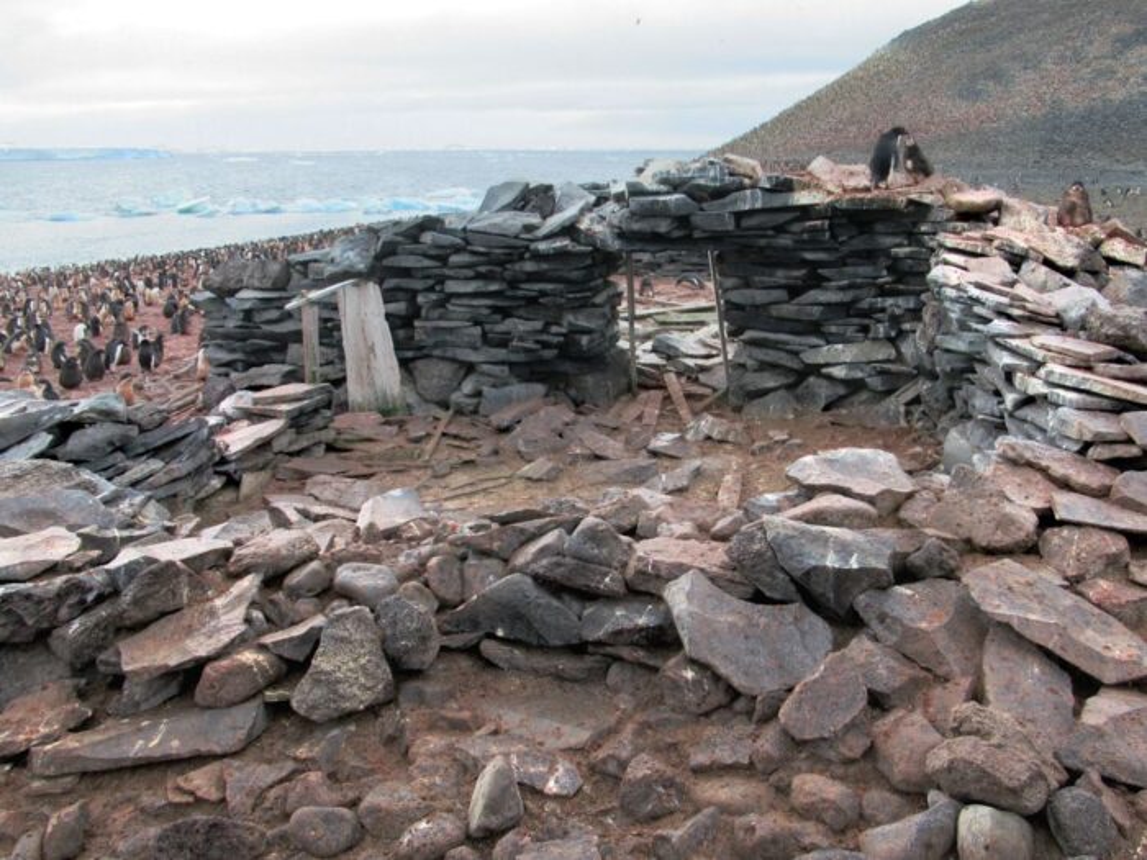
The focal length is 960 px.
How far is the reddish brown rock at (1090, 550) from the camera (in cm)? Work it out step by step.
Edges: (1041, 558), (1129, 543)
Actual size ≈ 37.3 cm
Size in pixels = √((1129 - 1041)² + (558 - 543)²) = 89 px
Distance from the camera = focal length · actual size / size in pixels = 960 · 37.3 / 89 = 402.3 cm
